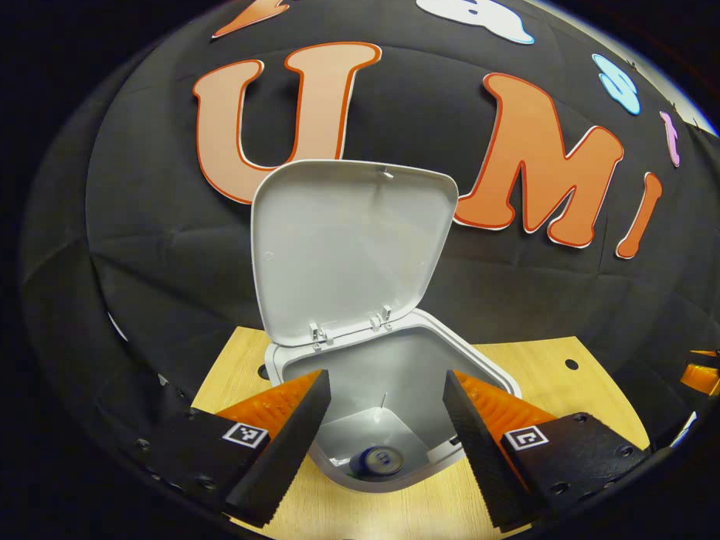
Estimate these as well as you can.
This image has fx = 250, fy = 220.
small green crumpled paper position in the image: no small green crumpled paper in this image
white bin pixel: (394, 375)
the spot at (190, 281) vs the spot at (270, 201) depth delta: 0.301 metres
